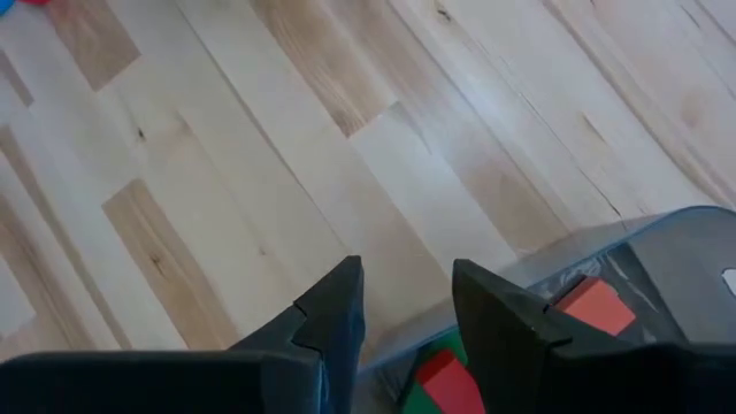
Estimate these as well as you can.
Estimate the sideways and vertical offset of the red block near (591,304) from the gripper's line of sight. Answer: Right 4.5 in, then down 2.7 in
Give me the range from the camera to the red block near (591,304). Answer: 8.3 in
